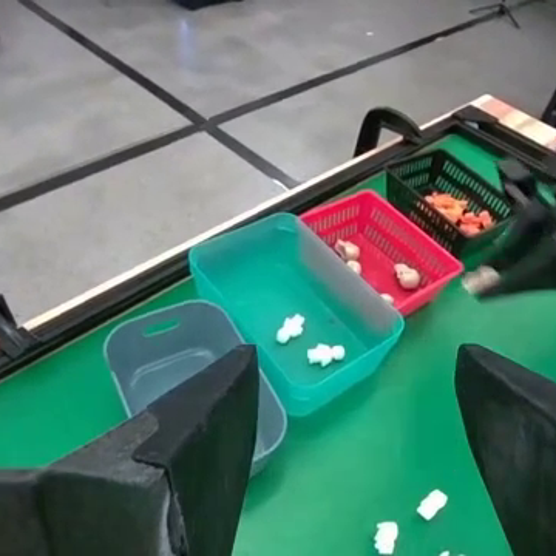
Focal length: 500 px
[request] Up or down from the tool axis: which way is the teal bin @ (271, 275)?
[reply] down
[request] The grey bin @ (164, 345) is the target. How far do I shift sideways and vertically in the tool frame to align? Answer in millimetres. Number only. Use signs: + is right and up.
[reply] -143, -148
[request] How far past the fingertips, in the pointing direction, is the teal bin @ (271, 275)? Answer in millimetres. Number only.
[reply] 424
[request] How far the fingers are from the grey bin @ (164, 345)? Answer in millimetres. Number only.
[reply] 366
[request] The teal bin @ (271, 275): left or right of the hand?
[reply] left
